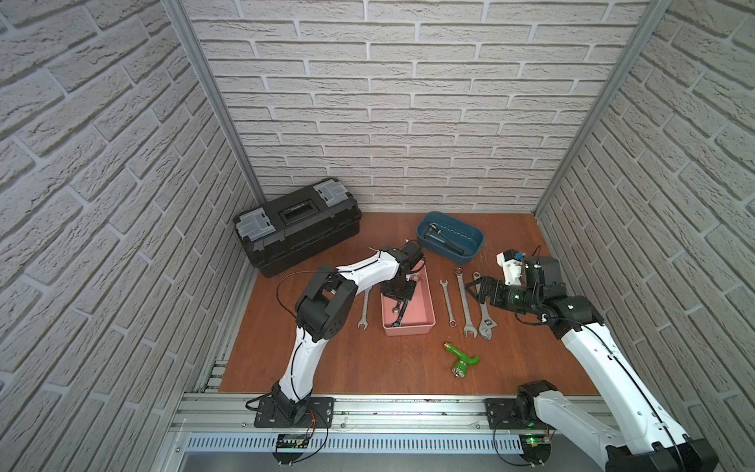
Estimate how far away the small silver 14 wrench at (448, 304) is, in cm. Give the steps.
Edge pixels: (443, 280), (453, 327)
True size ≈ 16.2 cm
Size in the image = √((453 - 443)² + (327 - 280)²) = 48 px
Focal length ≈ 280 px
Distance = focal length · true size / size in the image = 280 · 16.2 / 48 = 94.5 cm
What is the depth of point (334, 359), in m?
0.847
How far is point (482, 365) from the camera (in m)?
0.842
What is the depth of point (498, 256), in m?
0.729
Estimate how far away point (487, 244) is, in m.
1.125
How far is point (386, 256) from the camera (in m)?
0.716
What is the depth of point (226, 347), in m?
0.891
